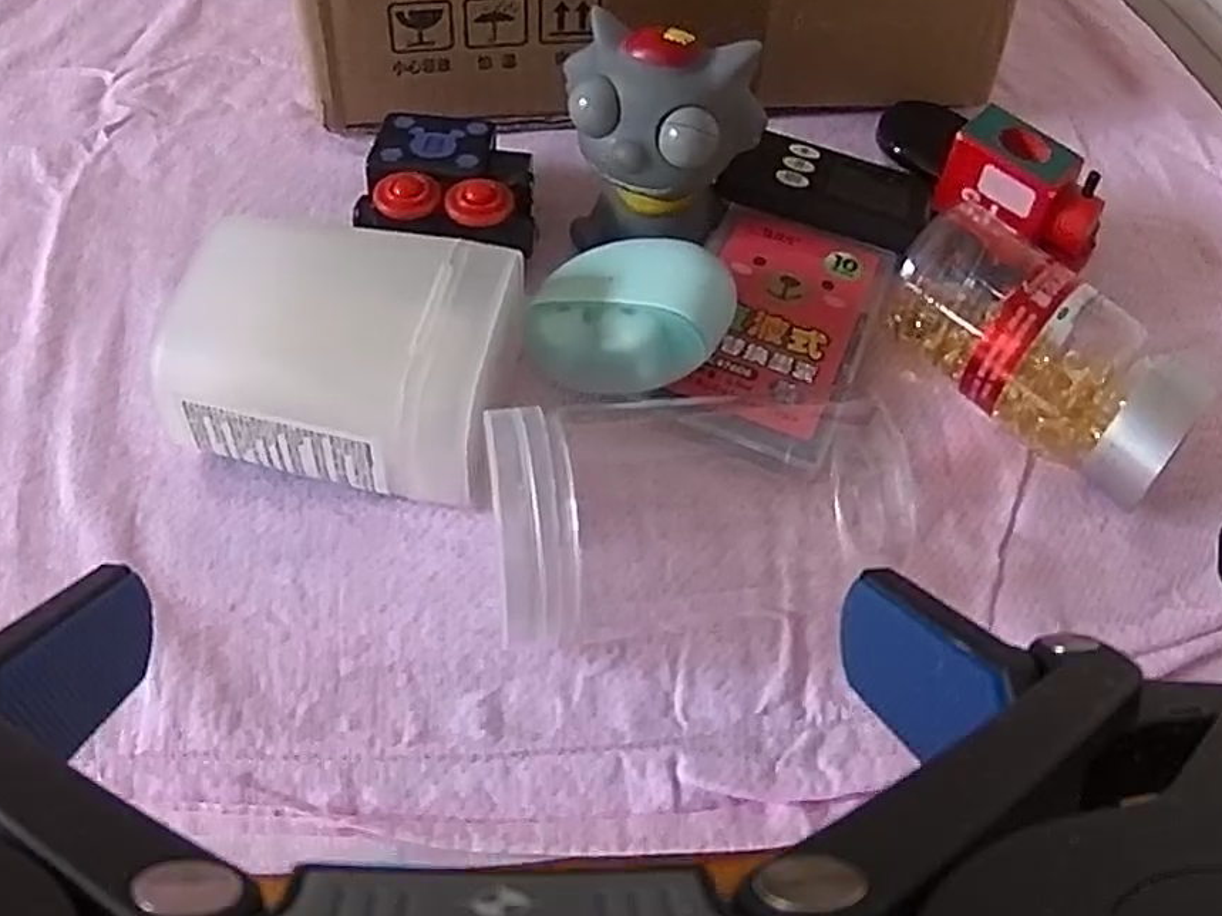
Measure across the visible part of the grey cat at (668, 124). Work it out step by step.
Real size ≈ 5.2 cm
Endpoints: (574, 129), (763, 121)
Apparent size = sqrt((763 - 574)^2 + (129 - 121)^2) = 189 px
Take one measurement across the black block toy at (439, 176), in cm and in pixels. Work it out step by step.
Real size ≈ 4.9 cm
Endpoints: (367, 164), (531, 192)
Apparent size = sqrt((531 - 367)^2 + (192 - 164)^2) = 166 px
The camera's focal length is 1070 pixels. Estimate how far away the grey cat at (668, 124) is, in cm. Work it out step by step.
Distance from the camera = focal length * real size / apparent size = 1070 * 5.2 / 189 = 29.4 cm
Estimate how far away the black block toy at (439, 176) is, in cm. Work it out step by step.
Distance from the camera = focal length * real size / apparent size = 1070 * 4.9 / 166 = 31.6 cm
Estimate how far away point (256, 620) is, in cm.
23.9
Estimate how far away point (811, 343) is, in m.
0.283
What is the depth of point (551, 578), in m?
0.206
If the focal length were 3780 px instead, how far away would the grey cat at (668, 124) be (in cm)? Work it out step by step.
Distance from the camera = focal length * real size / apparent size = 3780 * 5.2 / 189 = 104.0 cm
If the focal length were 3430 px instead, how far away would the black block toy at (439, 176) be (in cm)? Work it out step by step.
Distance from the camera = focal length * real size / apparent size = 3430 * 4.9 / 166 = 101.2 cm
